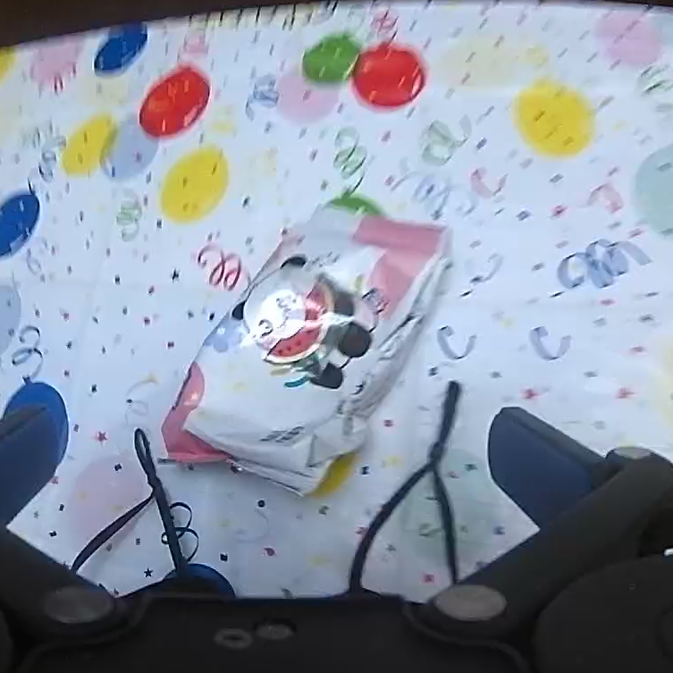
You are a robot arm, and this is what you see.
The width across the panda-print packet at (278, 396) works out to 7.0 cm.
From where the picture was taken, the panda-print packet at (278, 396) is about 24.8 cm away.
